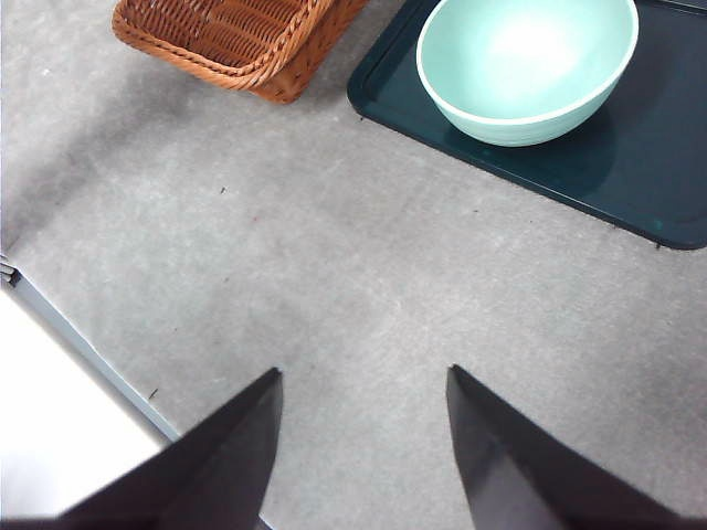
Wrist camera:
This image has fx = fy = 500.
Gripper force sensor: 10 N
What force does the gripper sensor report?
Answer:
10 N
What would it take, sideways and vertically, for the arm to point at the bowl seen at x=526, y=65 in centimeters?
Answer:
Shift it 11.1 centimetres to the right and 7.5 centimetres up.
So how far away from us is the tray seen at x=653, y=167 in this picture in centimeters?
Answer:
Estimated at 29.0 centimetres.
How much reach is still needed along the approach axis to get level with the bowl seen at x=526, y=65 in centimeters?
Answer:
Roughly 26.1 centimetres.
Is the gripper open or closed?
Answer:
The gripper is open, with a gap between its fingers.
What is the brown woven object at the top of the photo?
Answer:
It is a wicker-style basket.
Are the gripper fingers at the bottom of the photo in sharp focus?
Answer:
No, the gripper fingers look blurry.
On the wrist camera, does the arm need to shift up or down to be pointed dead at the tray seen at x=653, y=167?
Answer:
Up from the camera's view.
